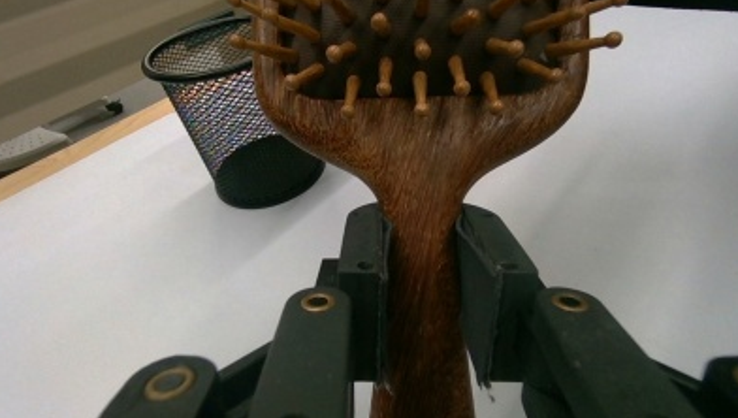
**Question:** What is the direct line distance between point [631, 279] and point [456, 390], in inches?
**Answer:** About 6.0 inches

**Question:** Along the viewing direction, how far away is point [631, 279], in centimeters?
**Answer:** About 19.2 centimeters

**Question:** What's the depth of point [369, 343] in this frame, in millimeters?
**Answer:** About 75 millimeters

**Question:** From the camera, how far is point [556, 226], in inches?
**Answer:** About 8.8 inches

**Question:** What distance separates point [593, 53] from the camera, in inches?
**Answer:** About 14.4 inches

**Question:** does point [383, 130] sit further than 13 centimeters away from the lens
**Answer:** No

